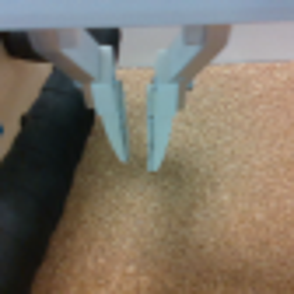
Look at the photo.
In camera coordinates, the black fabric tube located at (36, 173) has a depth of 149mm.
